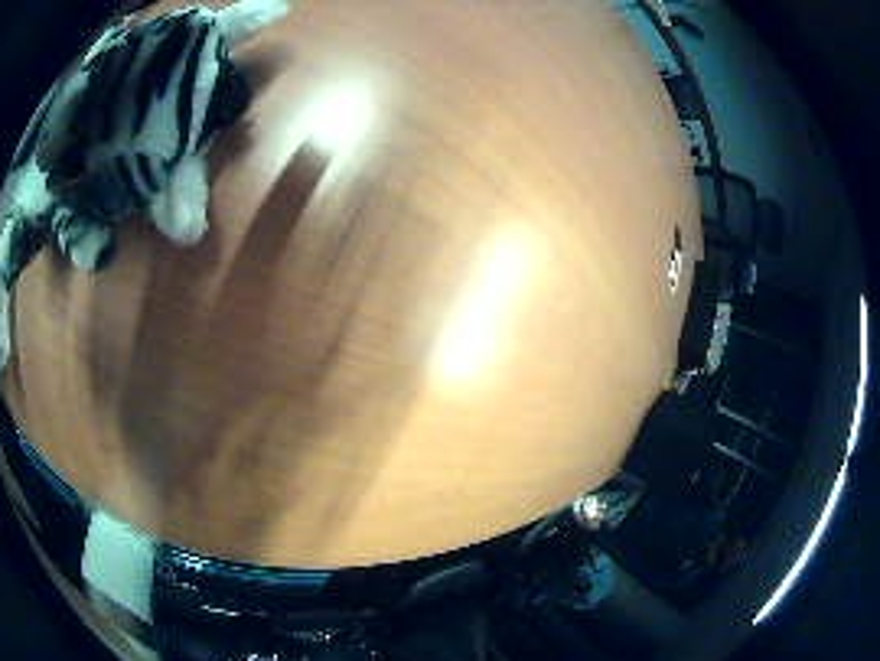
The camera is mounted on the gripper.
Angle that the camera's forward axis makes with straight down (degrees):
34
